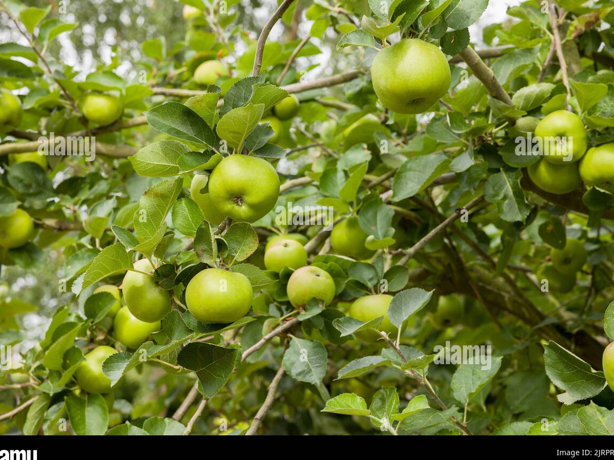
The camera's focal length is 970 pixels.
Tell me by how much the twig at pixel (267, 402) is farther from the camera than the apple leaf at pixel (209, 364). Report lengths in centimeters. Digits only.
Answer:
17.6
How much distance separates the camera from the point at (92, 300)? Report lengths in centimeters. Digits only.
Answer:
133.9
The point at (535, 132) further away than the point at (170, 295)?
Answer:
Yep
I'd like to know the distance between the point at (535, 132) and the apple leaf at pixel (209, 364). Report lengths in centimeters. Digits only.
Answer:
53.0
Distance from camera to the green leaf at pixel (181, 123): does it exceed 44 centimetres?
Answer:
Yep
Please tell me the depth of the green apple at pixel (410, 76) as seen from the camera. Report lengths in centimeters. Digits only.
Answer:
103.1
